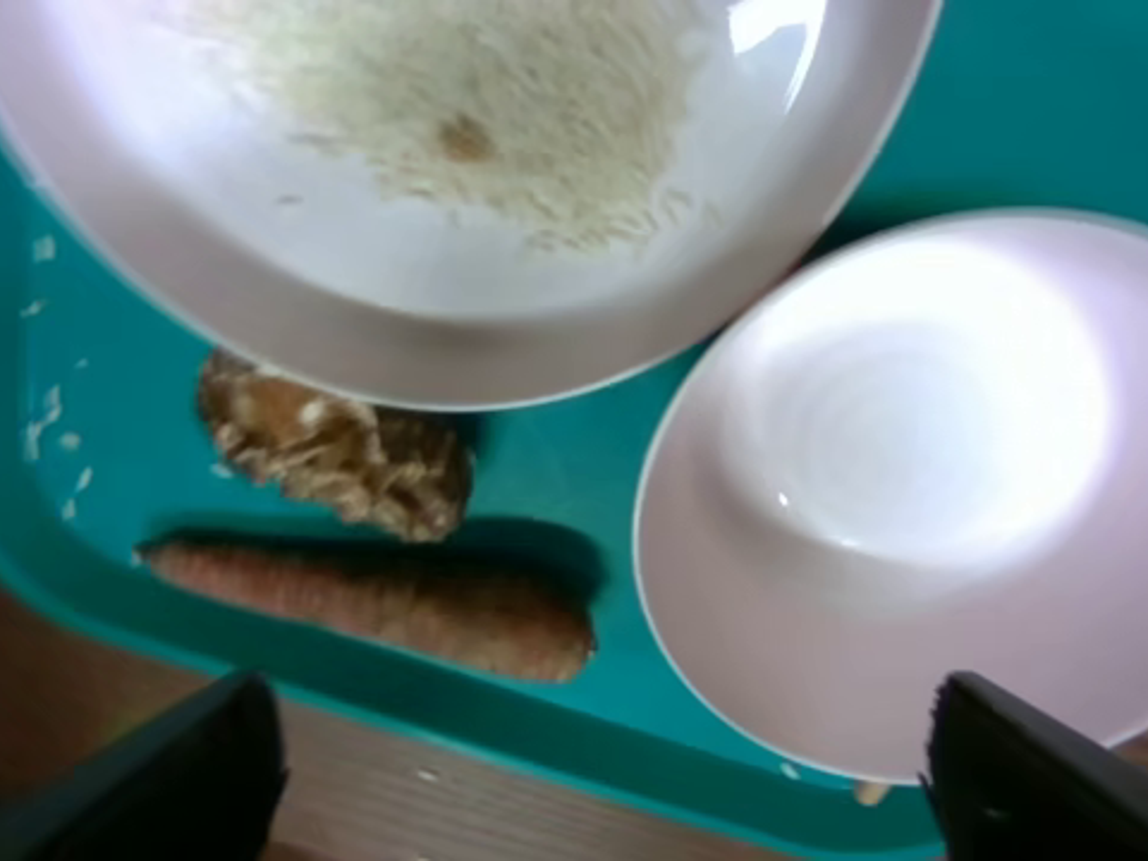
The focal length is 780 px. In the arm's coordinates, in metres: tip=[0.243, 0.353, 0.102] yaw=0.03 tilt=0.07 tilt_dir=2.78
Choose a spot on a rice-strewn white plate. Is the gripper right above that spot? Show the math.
Rice-strewn white plate: pixel (395, 302)
Going straight down, the gripper lands at: (632, 404)
Error right in the picture ≈ -0.054 m
Error up in the picture ≈ 0.027 m
Picture right, in the arm's axes = (cos(yaw), sin(yaw)) = (cos(0.03), sin(0.03)) = (1.000, 0.030)
Picture up, in the arm's axes = (-sin(yaw), cos(yaw)) = (-0.030, 1.000)
Move = error right × picture right + error up × picture up = -0.054 × (1.000, 0.030) + 0.027 × (-0.030, 1.000) = (-0.055, 0.025) m
Goal = tip + move = (0.243, 0.353) + (-0.055, 0.025) = (0.188, 0.378) m
Distance to move = √((-0.055)² + 0.025²) = 0.060 m
Lined up (within 0.02 m)? 0.060 ≥ 0.02, so no
